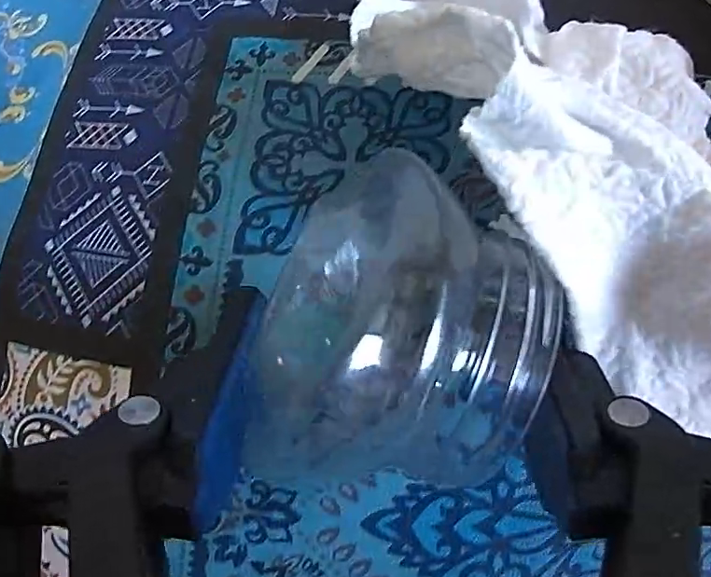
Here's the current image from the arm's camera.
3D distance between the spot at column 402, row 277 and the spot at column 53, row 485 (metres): 0.062
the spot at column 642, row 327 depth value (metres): 0.093
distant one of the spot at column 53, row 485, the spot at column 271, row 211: spot at column 271, row 211
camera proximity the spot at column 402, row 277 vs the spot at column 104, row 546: spot at column 104, row 546
